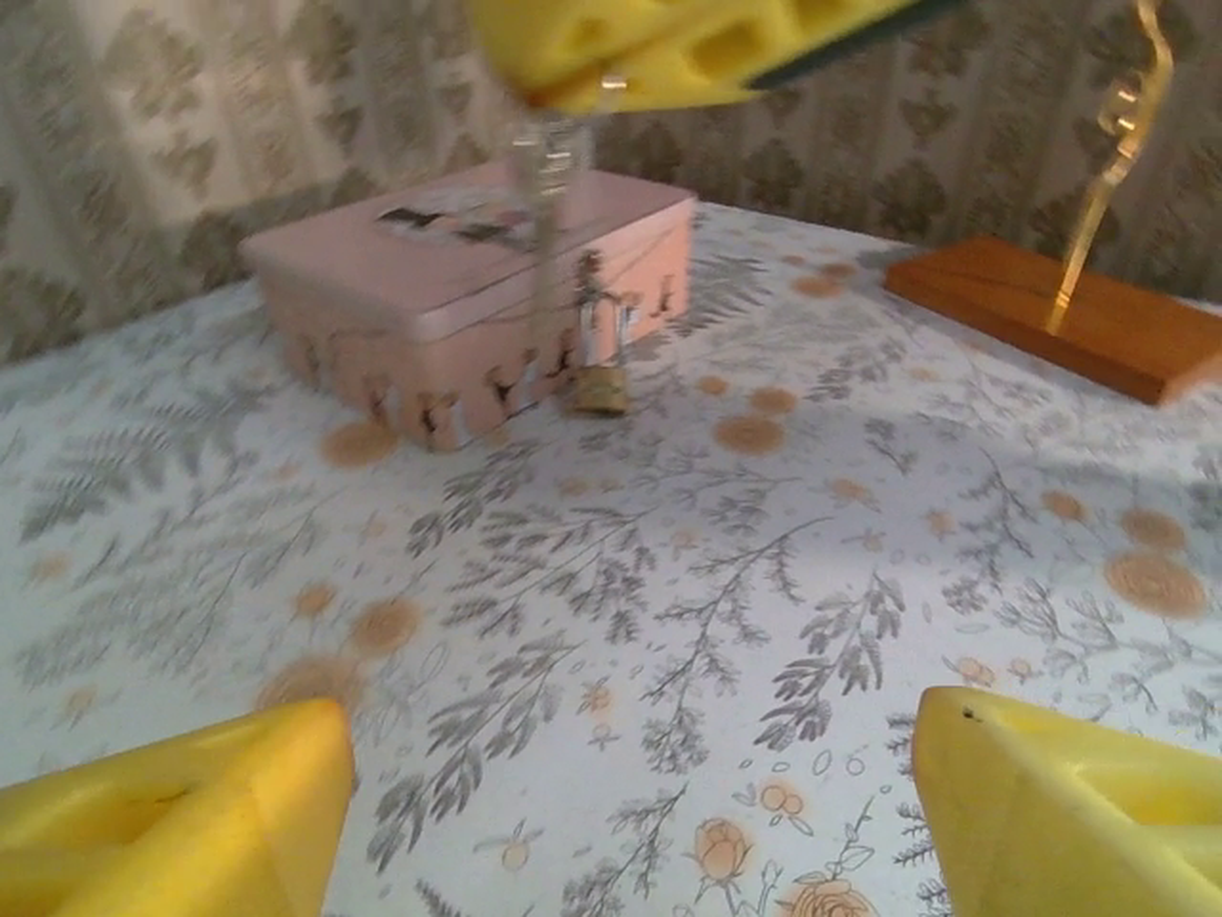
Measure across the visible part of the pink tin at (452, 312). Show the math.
Actual size ≈ 27.5 cm
Edges: (289, 361), (689, 241)
Size in pixels = √((689 - 289)² + (361 - 241)²) = 418 px
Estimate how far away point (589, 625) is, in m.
0.31
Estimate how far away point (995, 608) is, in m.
0.32
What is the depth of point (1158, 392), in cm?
43.3
